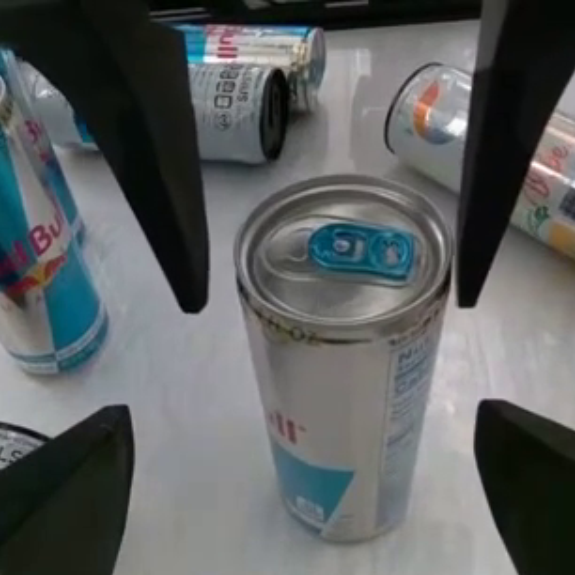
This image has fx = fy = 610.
From where this photo was taken, how far away is the slim silver-and-blue canned beverage?
Options: 0.32 m | 0.21 m | 0.09 m | 0.14 m
0.14 m
How wide is the slim silver-and-blue canned beverage, so I know how far to open the claw?
Options: 0.05 m | 0.03 m
0.05 m
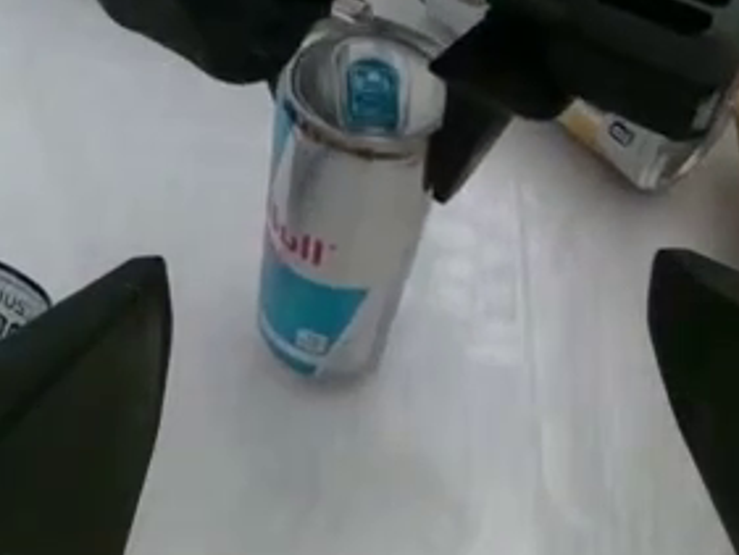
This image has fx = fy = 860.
From where this photo was taken, how far away is the blue can?
Options: 0.25 m | 0.14 m
0.25 m
How wide is the blue can, so I know how far to open the claw?
Options: 0.08 m | 0.05 m
0.05 m
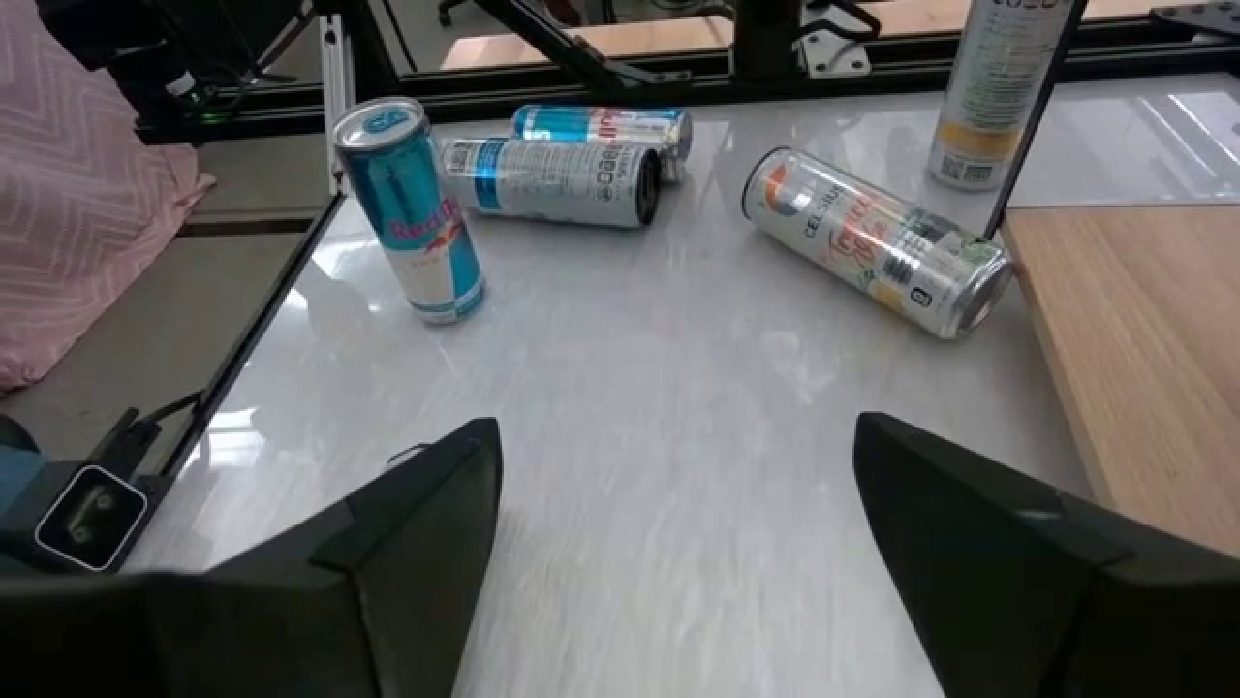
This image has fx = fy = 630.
From where this photo was taken, how far away is the upright can?
Options: 0.35 m | 0.67 m | 0.18 m | 1.29 m
0.35 m
How wide is the upright can, so I know how far to open the claw?
Options: 0.02 m | 0.03 m | 0.05 m
0.05 m
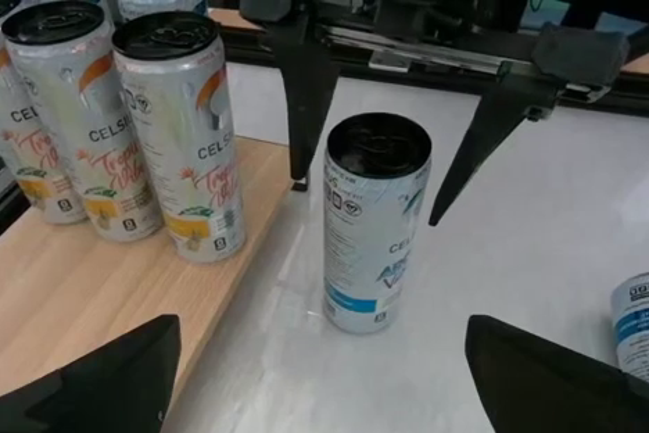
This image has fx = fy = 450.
From where this photo was taken, how far away is the upright can?
Options: 0.04 m | 0.07 m | 0.13 m | 0.24 m
0.24 m
